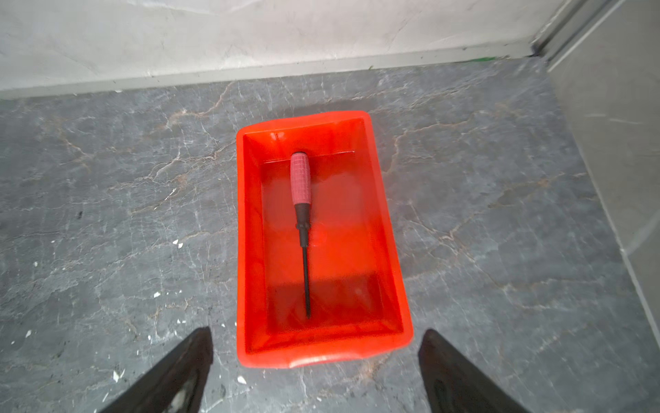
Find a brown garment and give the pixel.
This photo doesn't show any brown garment.
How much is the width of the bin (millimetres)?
about 127 millimetres
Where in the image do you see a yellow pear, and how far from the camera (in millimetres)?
I can't find the yellow pear in this picture.
